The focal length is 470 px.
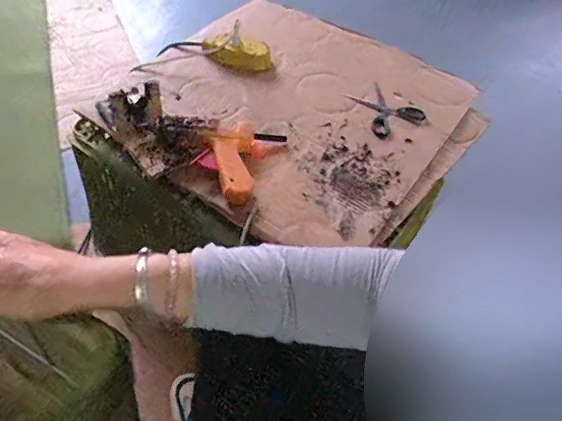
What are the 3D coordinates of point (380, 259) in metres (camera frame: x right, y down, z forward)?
(0.076, 0.038, 0.367)

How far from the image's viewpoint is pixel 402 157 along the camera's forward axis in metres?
0.790

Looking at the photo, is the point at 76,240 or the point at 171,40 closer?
the point at 76,240

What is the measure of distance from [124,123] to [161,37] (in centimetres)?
93.7

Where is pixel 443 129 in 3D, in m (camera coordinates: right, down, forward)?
(0.286, -0.144, 0.849)

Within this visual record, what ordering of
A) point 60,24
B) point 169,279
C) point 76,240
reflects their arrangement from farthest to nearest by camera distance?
point 60,24 → point 76,240 → point 169,279

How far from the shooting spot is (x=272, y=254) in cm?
36.0

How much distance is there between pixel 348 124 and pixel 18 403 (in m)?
0.768

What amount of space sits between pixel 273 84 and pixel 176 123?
230 mm

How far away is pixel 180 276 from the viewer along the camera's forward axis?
33.5 cm

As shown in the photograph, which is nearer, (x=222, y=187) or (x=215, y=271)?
(x=215, y=271)

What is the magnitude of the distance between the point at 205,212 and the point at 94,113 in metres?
0.276

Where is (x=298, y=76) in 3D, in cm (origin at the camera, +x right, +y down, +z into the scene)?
(3.4, -25.9, 91.5)

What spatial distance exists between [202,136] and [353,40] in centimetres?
44.4

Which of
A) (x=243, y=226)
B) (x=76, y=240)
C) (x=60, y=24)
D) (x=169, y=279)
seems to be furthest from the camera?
(x=60, y=24)

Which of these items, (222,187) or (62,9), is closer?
(222,187)

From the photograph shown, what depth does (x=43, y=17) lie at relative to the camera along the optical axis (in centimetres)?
150.0

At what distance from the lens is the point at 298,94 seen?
0.890 m

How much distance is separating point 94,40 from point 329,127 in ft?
3.305

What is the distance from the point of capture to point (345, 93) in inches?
35.33

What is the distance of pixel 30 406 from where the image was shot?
832mm

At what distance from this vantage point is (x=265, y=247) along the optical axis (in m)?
0.370

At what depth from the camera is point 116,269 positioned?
1.101ft
